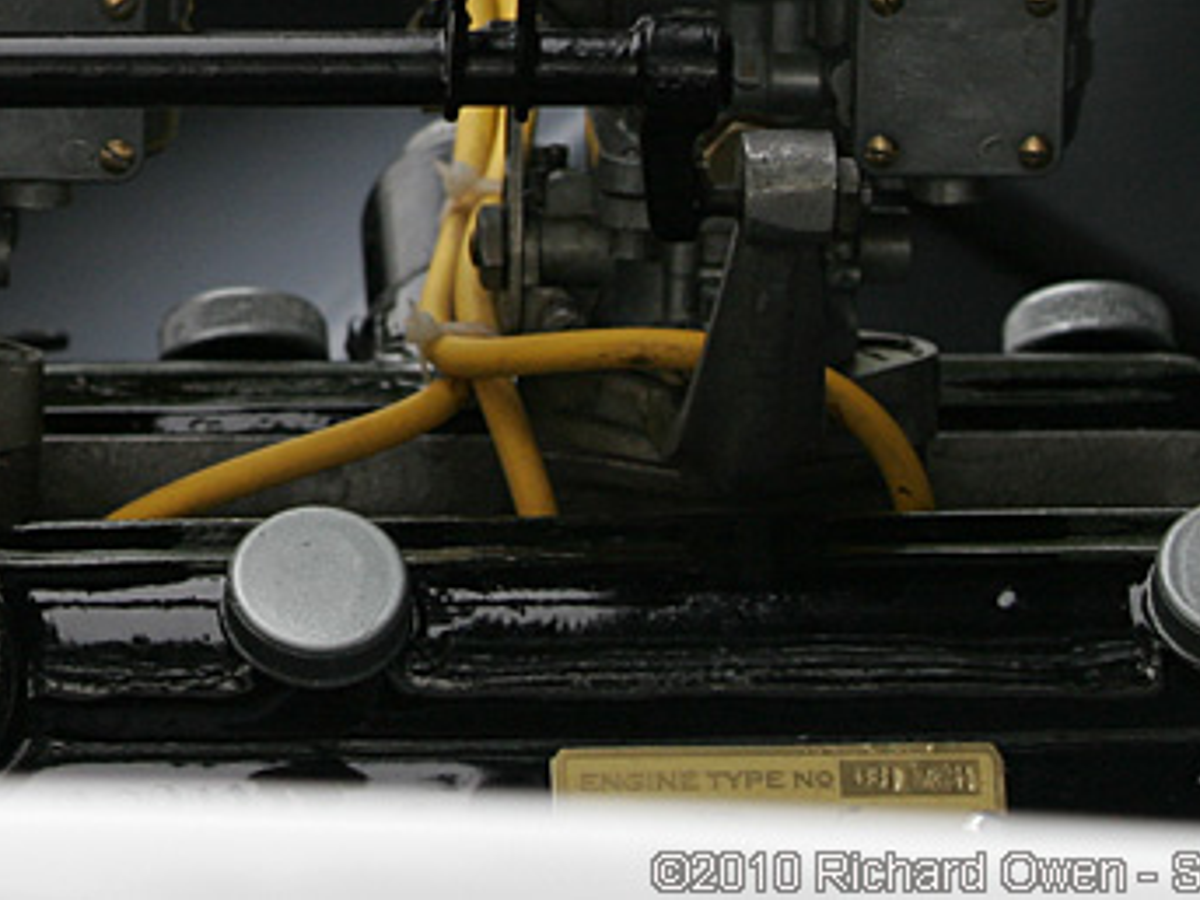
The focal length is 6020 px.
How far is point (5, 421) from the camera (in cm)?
130.9
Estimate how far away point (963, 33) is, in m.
1.266
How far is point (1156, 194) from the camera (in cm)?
150.1
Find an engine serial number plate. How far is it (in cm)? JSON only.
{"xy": [792, 775], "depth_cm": 124.0}
